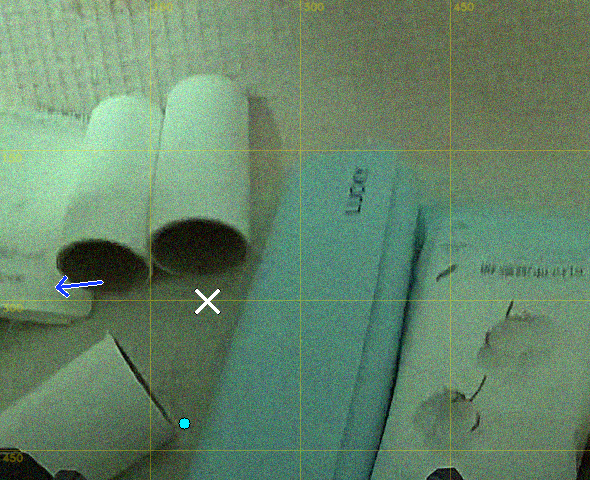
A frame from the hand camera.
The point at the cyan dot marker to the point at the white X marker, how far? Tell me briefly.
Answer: roughly 5.4 cm
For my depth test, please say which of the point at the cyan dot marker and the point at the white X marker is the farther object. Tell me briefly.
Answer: It would be the point at the white X marker.
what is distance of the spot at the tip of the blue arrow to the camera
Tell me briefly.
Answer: 20.6 cm or so.
